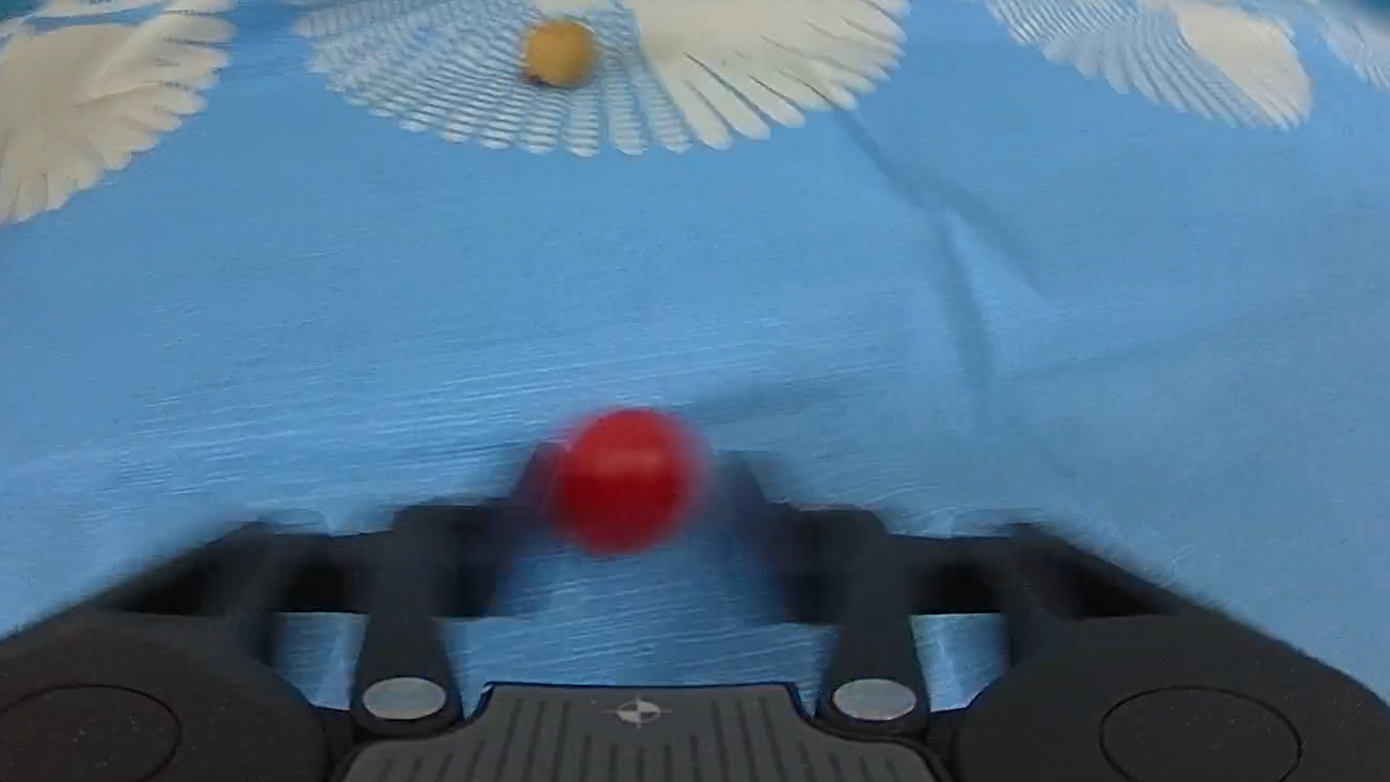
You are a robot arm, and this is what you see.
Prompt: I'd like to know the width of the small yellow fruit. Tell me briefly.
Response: Close to 2.7 cm.

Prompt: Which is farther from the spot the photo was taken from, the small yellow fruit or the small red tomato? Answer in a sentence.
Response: The small yellow fruit is farther.

